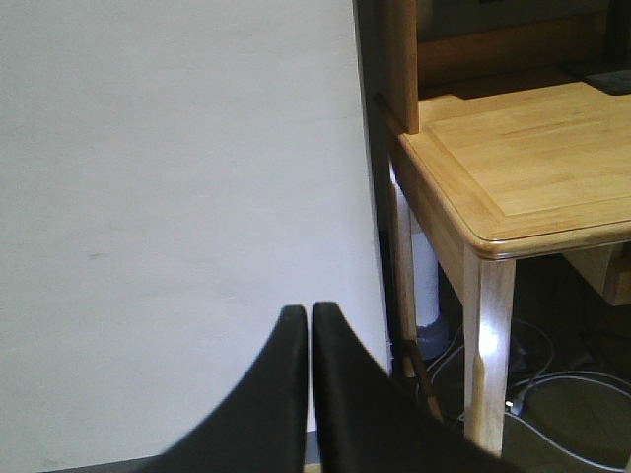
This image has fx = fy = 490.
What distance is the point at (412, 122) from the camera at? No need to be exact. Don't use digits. twenty-nine inches
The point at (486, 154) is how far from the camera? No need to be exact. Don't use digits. twenty-five inches
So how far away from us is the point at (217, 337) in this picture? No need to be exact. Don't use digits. thirty-six inches
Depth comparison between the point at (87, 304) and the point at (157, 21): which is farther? the point at (87, 304)
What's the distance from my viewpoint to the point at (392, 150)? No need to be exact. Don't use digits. thirty-three inches
